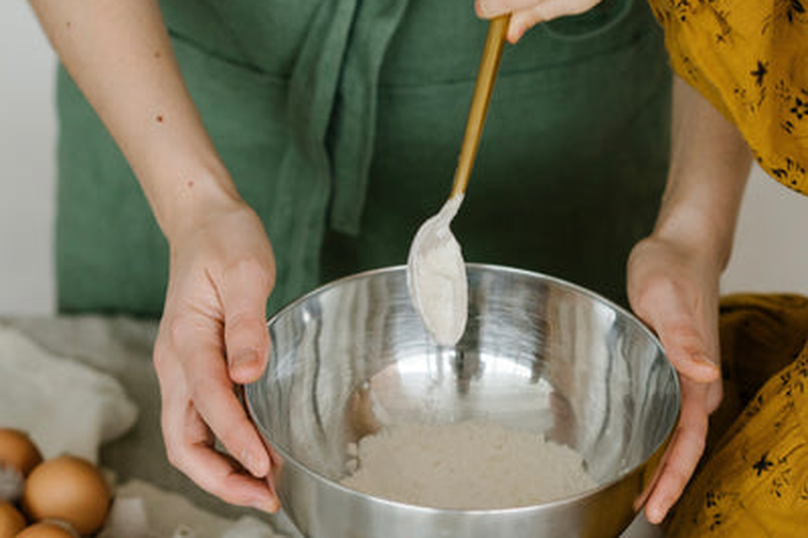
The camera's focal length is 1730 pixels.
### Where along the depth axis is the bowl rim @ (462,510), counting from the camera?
It's about 2.9ft away.

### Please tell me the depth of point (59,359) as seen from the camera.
Looks like 4.1ft.

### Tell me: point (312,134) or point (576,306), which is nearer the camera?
Point (576,306) sits closer.

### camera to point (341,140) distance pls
The depth is 4.3ft.

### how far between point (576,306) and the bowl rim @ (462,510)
Best guess: 0.8ft.

